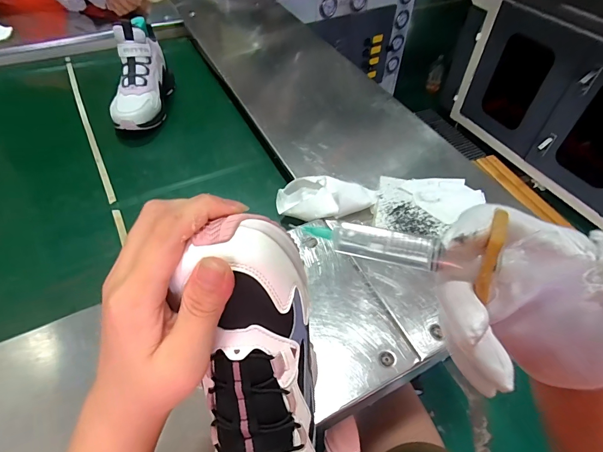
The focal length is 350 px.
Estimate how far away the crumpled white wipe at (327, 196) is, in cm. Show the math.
Opposite edges: (275, 203), (376, 192)
Real size: about 15.6 cm
Size in pixels = sqrt((376 - 275)^2 + (203 - 192)^2) = 102 px
Distance = focal length * real size / size in pixels = 350 * 15.6 / 102 = 53.5 cm
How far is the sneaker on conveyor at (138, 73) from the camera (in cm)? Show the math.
Opposite edges: (142, 15), (136, 131)
Real size: about 22.9 cm
Size in pixels = sqrt((142 - 136)^2 + (131 - 15)^2) = 116 px
Distance = focal length * real size / size in pixels = 350 * 22.9 / 116 = 69.1 cm
